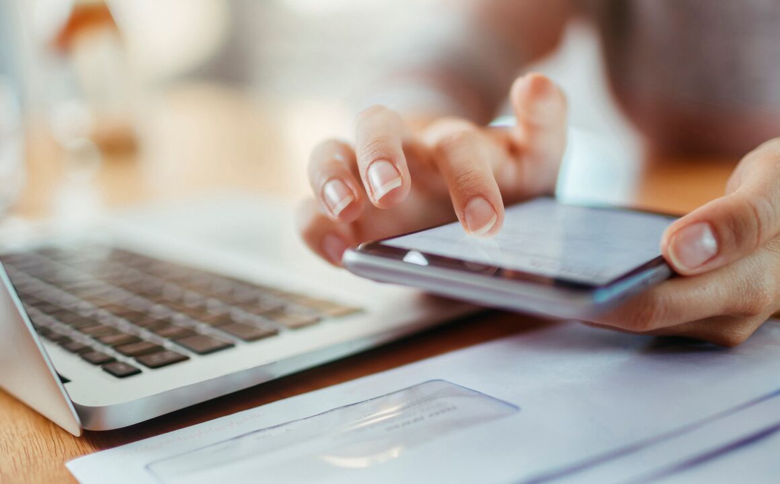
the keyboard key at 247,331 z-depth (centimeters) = 34.3
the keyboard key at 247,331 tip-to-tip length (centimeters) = 1.8
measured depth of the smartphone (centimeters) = 29.7
